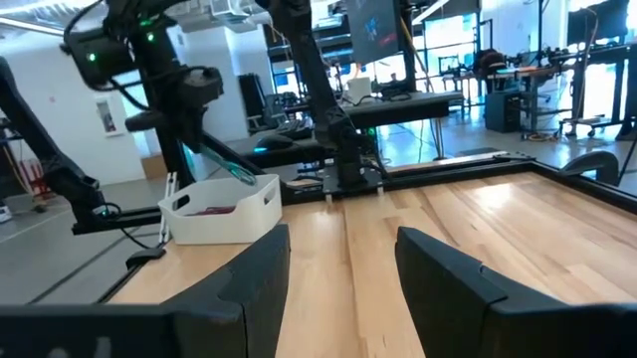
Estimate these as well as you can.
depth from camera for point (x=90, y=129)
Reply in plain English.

Its depth is about 457cm.

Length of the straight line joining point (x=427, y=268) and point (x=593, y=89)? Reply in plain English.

roughly 484cm

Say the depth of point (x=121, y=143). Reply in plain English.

The depth is 467cm.

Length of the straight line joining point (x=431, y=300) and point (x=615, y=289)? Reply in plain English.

36cm

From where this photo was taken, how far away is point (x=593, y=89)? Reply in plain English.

Estimated at 362cm.

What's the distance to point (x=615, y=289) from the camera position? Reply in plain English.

It's about 31cm away.

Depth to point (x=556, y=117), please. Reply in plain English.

About 386cm from the camera.

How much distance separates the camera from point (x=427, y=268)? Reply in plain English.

I'd estimate 8cm.

